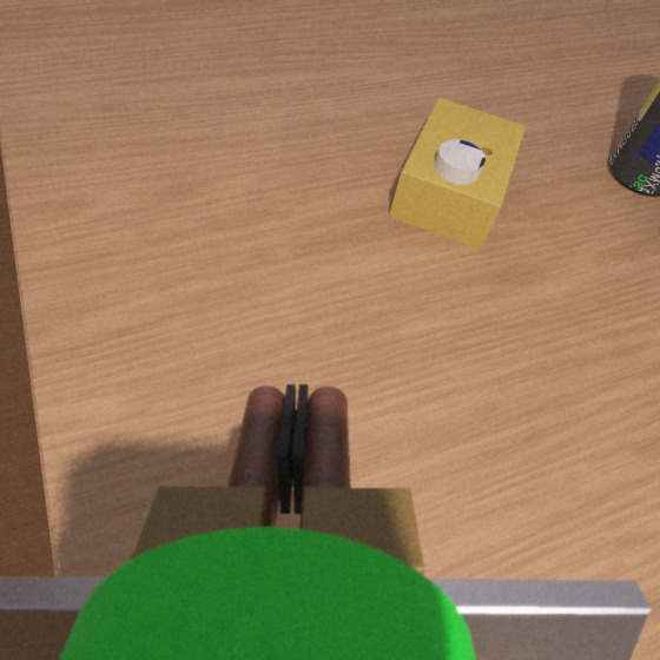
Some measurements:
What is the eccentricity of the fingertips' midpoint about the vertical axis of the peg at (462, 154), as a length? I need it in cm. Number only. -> 24
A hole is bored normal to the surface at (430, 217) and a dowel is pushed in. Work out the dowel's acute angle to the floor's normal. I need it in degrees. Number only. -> 90
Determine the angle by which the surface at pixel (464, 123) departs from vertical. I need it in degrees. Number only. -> 90
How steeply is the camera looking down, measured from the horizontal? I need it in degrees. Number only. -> 55
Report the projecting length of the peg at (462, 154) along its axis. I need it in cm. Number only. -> 1
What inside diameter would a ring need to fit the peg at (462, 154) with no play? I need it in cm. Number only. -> 3
